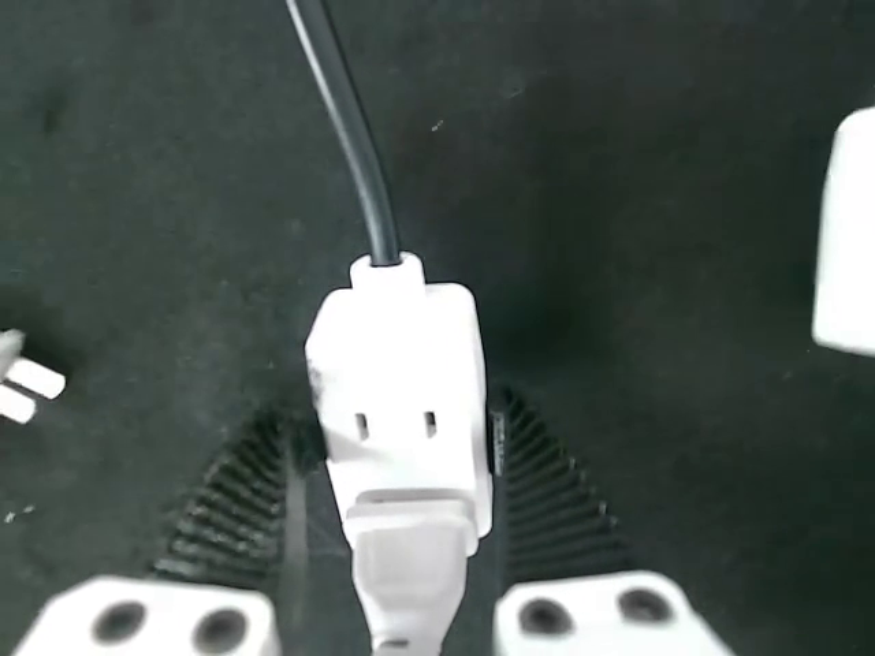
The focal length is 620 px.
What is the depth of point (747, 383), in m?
0.15
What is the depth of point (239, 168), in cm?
15.6
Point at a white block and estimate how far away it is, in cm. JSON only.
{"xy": [848, 233], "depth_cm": 14.1}
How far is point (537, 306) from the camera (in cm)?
15.5
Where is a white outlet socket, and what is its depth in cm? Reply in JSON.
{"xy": [398, 390], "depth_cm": 11.5}
